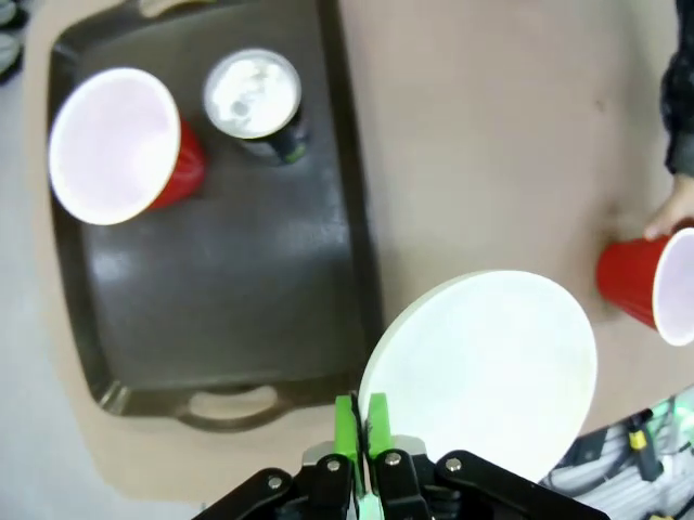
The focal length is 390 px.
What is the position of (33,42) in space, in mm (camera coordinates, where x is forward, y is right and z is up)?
(266, -316, 234)

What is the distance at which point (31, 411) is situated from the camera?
355mm

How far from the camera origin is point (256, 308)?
329mm

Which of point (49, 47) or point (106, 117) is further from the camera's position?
point (49, 47)

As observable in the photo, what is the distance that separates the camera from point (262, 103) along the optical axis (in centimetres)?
20.8

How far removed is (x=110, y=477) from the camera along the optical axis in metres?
0.337

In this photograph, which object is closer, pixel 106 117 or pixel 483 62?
pixel 106 117

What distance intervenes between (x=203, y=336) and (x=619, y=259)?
37.5cm

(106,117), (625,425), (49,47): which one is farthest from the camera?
(625,425)

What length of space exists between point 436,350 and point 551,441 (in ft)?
0.270

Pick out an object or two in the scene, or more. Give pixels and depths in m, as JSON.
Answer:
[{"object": "dark can", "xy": [255, 98], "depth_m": 0.207}, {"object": "white bowl", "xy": [482, 363], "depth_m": 0.158}, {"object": "red cup", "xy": [116, 146], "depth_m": 0.190}]

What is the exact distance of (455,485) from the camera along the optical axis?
0.284 ft

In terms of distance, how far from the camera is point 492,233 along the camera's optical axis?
1.076ft

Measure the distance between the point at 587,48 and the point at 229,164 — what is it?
36.7 centimetres

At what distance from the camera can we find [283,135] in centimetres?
23.2

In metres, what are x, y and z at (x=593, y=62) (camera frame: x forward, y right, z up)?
(0.297, 0.257, 0.208)

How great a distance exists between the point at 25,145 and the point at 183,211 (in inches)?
7.60

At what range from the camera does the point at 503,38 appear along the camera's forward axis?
11.72 inches
